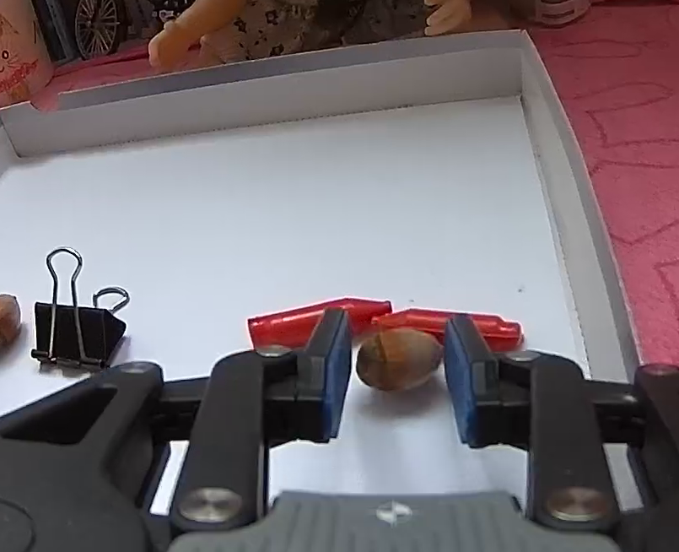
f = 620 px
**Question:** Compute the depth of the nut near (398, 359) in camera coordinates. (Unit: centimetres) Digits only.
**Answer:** 16.7

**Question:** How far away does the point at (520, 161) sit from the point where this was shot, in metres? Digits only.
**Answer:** 0.247

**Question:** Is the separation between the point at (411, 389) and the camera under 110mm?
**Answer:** nope

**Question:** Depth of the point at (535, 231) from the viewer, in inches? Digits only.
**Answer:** 8.5

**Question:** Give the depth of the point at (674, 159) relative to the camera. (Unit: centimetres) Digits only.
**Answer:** 23.1

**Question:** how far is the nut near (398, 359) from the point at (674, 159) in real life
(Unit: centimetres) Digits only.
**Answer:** 15.4

